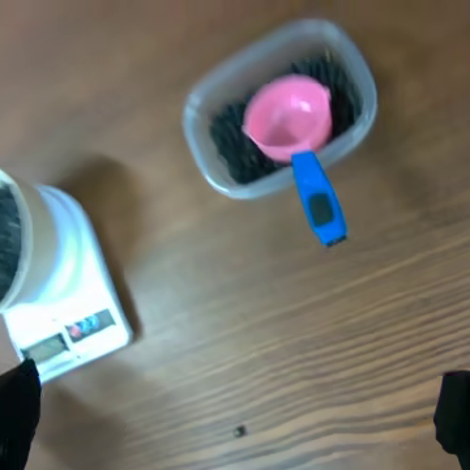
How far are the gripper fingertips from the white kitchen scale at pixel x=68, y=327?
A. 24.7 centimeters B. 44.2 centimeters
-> B. 44.2 centimeters
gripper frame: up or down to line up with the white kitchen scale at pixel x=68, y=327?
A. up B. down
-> B. down
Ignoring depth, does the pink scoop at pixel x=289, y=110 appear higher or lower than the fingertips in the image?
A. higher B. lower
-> A. higher
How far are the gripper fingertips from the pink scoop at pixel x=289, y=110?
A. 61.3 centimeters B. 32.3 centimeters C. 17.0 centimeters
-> B. 32.3 centimeters
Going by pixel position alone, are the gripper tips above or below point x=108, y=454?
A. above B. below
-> A. above
